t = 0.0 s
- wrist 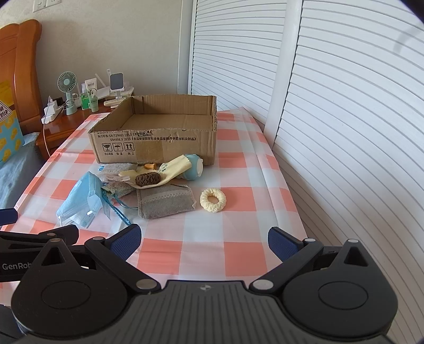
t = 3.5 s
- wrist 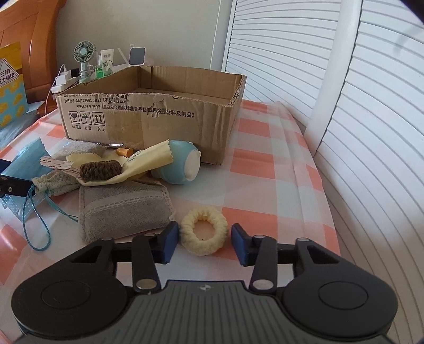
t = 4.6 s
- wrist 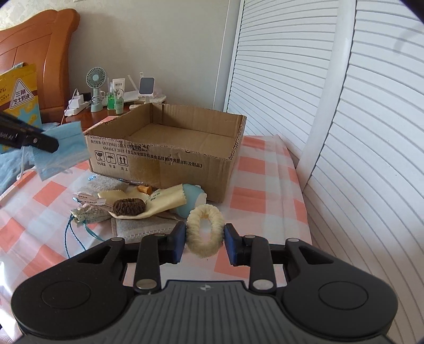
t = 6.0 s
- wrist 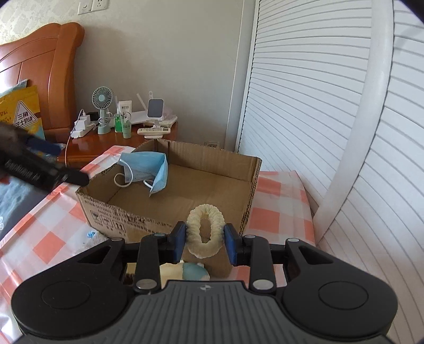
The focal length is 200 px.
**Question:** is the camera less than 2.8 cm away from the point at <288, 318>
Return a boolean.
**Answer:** false

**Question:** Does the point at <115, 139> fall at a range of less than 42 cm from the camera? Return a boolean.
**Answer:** false

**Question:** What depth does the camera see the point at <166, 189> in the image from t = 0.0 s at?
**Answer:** approximately 31.1 cm

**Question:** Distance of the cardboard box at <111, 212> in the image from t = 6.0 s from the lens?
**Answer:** approximately 24.5 cm

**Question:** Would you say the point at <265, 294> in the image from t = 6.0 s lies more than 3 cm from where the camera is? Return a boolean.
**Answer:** true

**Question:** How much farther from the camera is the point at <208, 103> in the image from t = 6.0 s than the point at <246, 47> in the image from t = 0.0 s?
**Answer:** 43.3 cm

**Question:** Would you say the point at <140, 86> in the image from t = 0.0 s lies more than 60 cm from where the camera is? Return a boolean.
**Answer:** true

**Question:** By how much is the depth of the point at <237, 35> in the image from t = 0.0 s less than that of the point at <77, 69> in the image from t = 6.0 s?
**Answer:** 19.0 cm

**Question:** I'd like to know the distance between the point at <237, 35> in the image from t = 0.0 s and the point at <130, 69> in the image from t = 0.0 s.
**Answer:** approximately 65.6 cm

